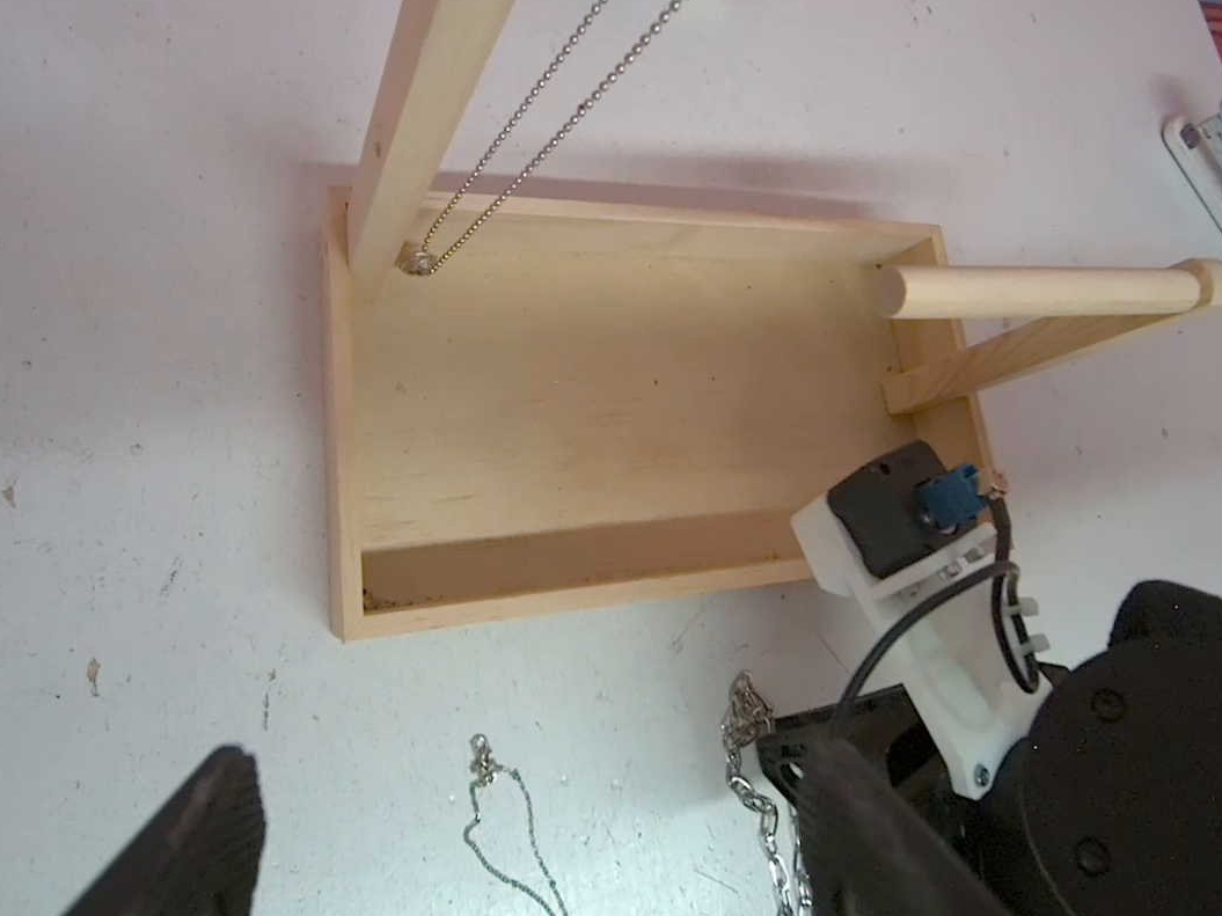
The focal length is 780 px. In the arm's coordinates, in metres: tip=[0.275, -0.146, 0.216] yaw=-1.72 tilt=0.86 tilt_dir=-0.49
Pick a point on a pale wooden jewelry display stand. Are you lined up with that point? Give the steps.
Pale wooden jewelry display stand: at (611, 415)
Spot straight below the gripper: (320, 688)
Offset right in the image ≈ 0.116 m
Offset up in the image ≈ 0.101 m
Image right, in the arm's axes = (cos(yaw), sin(yaw)) = (cos(-1.72), sin(-1.72)) = (-0.149, -0.989)
Image up, in the arm's axes = (-sin(yaw), cos(yaw)) = (0.989, -0.149)
Move = offset right × image right + offset up × image up = 0.116 × (-0.149, -0.989) + 0.101 × (0.989, -0.149) = (0.083, -0.130) m
New position = tip + move = (0.275, -0.146) + (0.083, -0.130) = (0.358, -0.276) m
Distance to move = √(0.083² + (-0.130)²) = 0.154 m
Lined up (within 0.02 m)? 0.154 ≥ 0.02, so no
